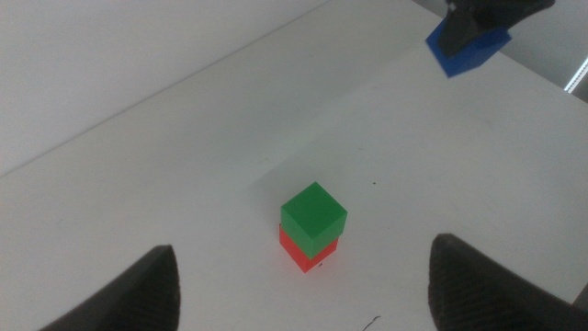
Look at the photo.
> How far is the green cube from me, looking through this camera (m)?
0.423 m
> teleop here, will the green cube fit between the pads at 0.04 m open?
no
